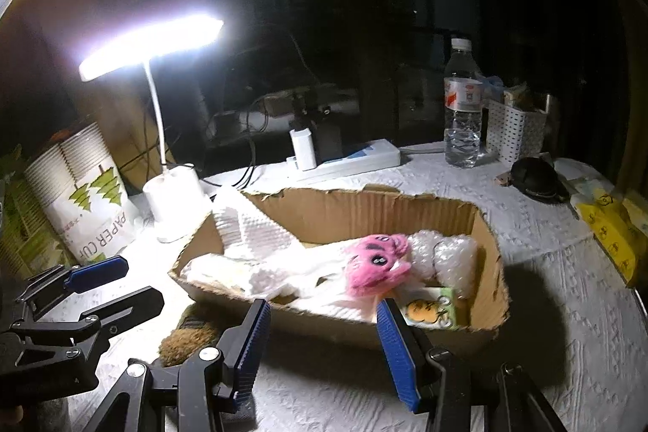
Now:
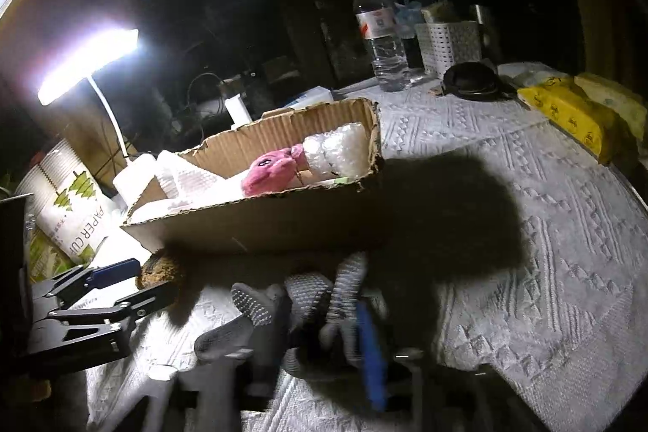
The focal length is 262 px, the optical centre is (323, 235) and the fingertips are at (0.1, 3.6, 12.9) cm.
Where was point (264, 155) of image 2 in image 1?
[368, 242]
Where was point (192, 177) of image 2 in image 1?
[263, 230]
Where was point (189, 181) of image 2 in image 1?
[258, 234]
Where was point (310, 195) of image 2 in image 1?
[456, 335]
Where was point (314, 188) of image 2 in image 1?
[463, 329]
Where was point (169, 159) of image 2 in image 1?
[233, 196]
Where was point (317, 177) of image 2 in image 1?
[419, 281]
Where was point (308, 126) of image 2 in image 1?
[409, 214]
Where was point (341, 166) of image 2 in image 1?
[448, 278]
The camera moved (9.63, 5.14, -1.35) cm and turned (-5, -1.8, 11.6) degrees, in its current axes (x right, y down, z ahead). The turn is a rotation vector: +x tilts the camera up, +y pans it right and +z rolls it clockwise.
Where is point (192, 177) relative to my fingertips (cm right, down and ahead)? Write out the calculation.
Same point in image 1: (263, 230)
Lens distortion: too large to triangulate
Depth ≈ 26.8 cm
Right of the camera ≈ -15.0 cm
Down from the camera ≈ -6.7 cm
Offset = (right, down, depth) − fingertips = (-15.0, -6.7, 26.8) − (0.1, 3.6, 12.9) = (-15.1, -10.3, 13.9) cm
Would closing now pinch that exact spot? no
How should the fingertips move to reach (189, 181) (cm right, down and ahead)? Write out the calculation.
Same point in image 1: (258, 234)
Lens distortion: too large to triangulate
Depth ≈ 26.7 cm
Right of the camera ≈ -15.3 cm
Down from the camera ≈ -6.2 cm
Offset = (right, down, depth) − fingertips = (-15.3, -6.2, 26.7) − (0.1, 3.6, 12.9) = (-15.4, -9.8, 13.8) cm
Would closing now pinch that exact spot? no
